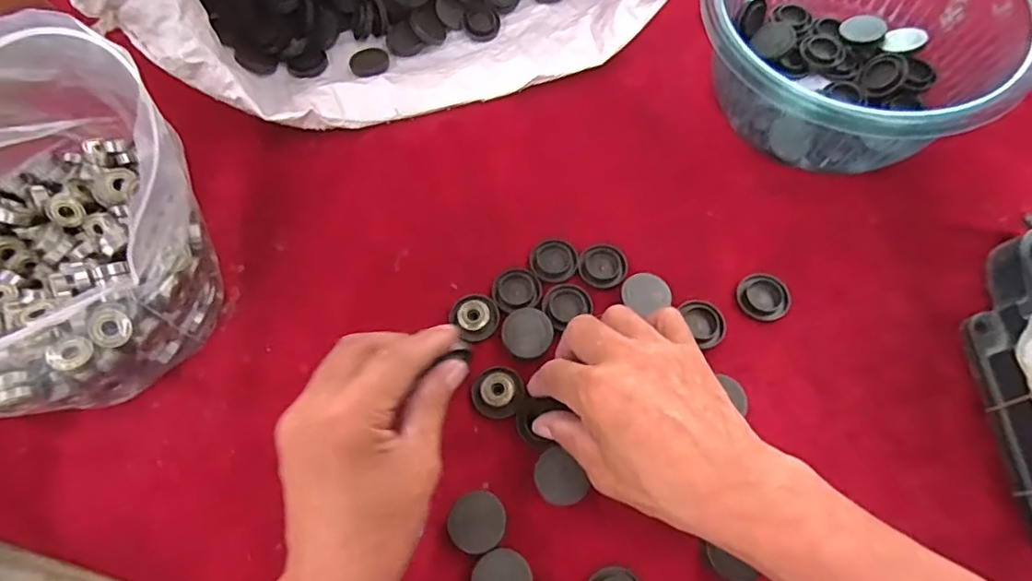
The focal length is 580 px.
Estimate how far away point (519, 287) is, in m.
0.395
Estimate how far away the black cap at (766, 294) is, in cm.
38.5
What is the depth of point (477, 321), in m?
0.385
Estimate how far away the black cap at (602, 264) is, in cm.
40.1
